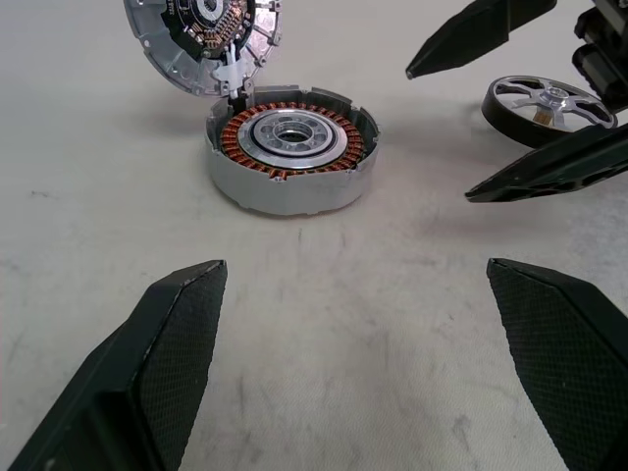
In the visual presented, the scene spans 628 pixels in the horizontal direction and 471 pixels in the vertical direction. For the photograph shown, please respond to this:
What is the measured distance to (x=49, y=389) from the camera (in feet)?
0.379

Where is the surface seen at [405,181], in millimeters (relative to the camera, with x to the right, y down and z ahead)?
(49, -31, 206)

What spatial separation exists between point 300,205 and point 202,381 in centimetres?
9.7

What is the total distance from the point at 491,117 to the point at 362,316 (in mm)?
177

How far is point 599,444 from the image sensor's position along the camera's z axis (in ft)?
0.208

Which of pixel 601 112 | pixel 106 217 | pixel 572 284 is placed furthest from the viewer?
pixel 601 112

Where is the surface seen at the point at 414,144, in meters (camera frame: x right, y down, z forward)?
(0.061, -0.057, 0.232)

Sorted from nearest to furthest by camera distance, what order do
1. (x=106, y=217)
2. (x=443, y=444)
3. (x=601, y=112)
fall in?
(x=443, y=444)
(x=106, y=217)
(x=601, y=112)

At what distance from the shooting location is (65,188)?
0.174 metres

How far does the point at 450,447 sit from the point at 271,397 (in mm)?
56

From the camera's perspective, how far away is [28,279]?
0.462 feet

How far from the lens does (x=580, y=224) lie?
196 millimetres

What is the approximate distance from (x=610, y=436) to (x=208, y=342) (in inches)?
3.12

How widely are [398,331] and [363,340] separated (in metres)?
0.014

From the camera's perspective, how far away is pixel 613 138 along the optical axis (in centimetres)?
13.6

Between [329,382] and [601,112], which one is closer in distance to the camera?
[329,382]

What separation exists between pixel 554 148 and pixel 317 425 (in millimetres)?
132

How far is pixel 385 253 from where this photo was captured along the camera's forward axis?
16.8 centimetres

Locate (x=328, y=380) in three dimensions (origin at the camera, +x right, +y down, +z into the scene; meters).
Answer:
(0.005, 0.046, 0.126)

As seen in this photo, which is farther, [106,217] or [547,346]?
[106,217]

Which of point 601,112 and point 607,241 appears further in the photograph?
point 601,112

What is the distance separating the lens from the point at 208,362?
3.67 inches

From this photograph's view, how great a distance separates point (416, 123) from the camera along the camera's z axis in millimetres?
250
